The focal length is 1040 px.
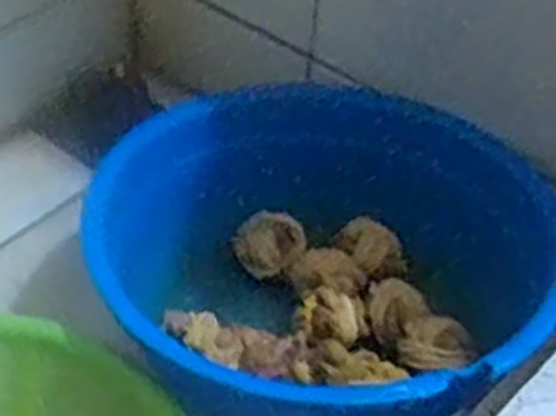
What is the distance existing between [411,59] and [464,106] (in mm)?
55

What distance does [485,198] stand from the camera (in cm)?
74.5

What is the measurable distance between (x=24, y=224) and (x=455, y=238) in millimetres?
344

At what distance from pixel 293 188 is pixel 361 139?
6.7cm

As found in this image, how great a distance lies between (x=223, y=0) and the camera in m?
0.909

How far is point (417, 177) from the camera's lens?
0.784m

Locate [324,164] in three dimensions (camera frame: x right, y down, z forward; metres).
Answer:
(0.036, -0.034, 0.816)

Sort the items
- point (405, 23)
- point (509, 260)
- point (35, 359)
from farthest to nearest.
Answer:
point (405, 23)
point (509, 260)
point (35, 359)

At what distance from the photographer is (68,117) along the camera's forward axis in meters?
0.968

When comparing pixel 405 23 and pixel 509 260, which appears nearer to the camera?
pixel 509 260

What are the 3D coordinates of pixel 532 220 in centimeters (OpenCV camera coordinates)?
(17.1, 0.8, 71.8)

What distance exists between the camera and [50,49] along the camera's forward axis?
36.46 inches

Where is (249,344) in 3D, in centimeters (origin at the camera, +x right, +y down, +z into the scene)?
(-2.1, 9.7, 74.0)

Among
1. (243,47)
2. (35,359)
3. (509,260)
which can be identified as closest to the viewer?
(35,359)

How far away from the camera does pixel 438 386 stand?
1.935 ft

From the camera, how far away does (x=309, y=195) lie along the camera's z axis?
32.64 inches

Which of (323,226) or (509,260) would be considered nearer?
(509,260)

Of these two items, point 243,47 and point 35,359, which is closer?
point 35,359

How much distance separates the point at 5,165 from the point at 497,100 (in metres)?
0.418

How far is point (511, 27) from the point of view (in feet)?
2.443

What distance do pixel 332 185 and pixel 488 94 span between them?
5.32 inches

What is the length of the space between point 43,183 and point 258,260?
0.673 ft

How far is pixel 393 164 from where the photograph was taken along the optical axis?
794mm
